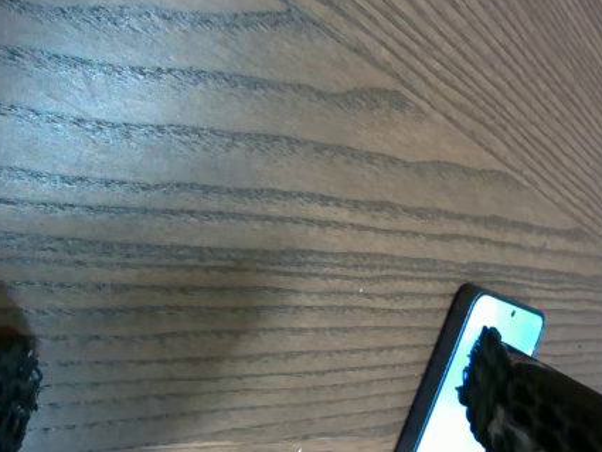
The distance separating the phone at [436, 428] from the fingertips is 0.137 m.
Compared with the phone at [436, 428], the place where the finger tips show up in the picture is higher.
